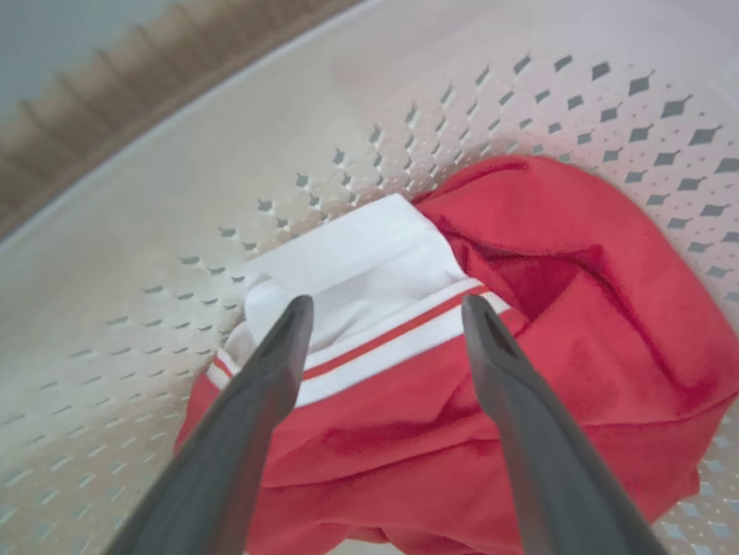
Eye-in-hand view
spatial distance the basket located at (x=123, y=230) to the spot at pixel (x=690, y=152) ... 0.169 meters.
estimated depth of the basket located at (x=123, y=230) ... 0.093 meters.
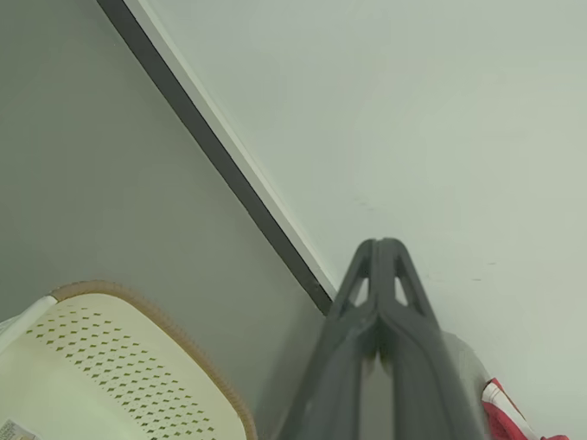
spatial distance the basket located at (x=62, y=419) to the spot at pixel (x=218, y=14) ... 0.549 meters.
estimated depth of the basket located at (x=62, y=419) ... 0.496 meters.
